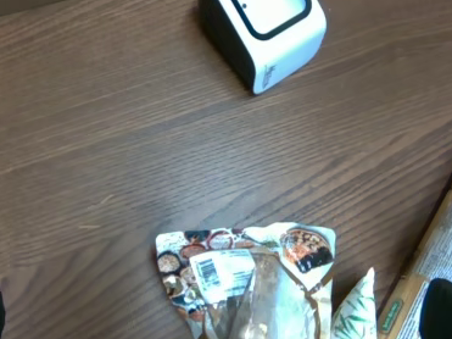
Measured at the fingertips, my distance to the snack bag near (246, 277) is 22.8 cm.
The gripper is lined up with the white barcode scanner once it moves 5.0 cm to the right and 3.1 cm up.
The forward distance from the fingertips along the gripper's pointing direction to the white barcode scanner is 30.0 cm.
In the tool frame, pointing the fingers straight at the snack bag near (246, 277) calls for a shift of 3.2 cm to the right and 14.8 cm down.
